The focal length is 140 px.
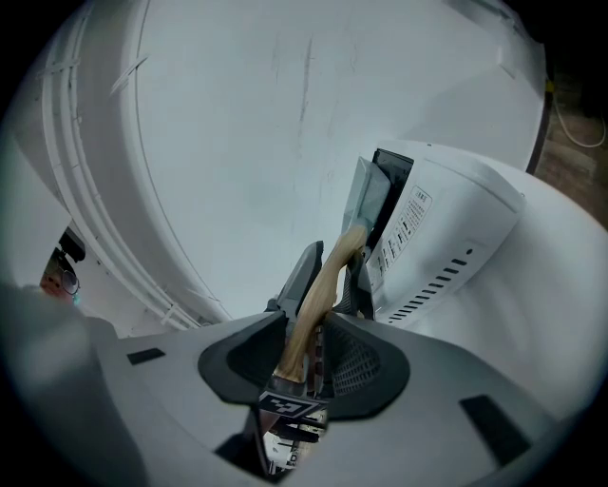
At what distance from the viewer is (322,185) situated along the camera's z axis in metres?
0.525

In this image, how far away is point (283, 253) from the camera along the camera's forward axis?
0.817m

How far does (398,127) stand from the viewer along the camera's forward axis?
0.333 m

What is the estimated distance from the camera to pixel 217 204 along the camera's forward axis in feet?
2.297

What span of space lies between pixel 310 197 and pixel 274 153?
8.73 inches

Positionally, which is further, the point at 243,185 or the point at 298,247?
the point at 298,247

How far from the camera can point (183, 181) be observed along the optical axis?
0.650 meters

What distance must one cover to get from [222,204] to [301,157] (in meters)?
0.489

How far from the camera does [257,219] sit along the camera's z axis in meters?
0.702

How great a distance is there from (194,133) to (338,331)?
0.874 meters

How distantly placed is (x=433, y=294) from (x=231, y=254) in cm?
107.2

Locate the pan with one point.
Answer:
[364,204]

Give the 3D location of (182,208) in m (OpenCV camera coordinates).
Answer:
(-0.830, -0.236, 0.788)

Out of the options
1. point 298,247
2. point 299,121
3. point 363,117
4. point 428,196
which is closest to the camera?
point 428,196

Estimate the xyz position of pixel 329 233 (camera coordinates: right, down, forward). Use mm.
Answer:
(111, -46, 657)

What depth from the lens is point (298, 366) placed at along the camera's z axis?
9.8cm

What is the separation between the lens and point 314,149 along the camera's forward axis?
17.72 inches

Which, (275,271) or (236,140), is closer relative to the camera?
(236,140)
